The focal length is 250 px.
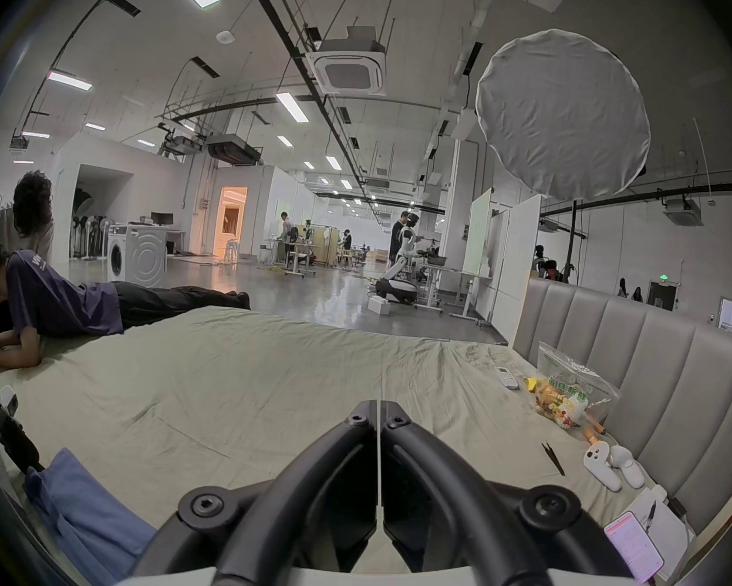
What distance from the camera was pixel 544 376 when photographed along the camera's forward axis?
50.4 centimetres

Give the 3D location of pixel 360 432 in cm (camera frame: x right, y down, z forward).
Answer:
(-0.3, 5.0, 7.9)

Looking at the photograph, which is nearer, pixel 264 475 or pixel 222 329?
pixel 264 475

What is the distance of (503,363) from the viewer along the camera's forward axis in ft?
2.765

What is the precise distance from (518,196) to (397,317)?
17.472 ft

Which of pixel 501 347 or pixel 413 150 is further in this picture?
pixel 413 150

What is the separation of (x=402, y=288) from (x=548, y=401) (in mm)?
3607

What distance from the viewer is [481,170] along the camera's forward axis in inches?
208.47

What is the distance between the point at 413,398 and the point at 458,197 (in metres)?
5.864

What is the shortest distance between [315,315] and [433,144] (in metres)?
5.971

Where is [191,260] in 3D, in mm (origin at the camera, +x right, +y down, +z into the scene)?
(-4720, -882, 5602)

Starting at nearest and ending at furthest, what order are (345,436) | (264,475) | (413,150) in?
(345,436)
(264,475)
(413,150)

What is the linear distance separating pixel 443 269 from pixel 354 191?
15.716ft

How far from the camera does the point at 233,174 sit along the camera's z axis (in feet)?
21.248

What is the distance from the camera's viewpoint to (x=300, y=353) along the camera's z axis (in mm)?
751

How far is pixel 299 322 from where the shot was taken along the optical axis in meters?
1.056

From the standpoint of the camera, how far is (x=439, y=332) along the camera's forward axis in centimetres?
286.9

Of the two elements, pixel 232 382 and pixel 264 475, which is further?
pixel 232 382

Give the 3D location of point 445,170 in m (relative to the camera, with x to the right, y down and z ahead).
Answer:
(2.292, -3.623, 6.442)

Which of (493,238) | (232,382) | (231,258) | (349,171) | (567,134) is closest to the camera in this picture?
(232,382)

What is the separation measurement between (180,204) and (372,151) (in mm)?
6200

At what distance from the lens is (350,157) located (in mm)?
7127

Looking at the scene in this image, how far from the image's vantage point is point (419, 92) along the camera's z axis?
455.8cm
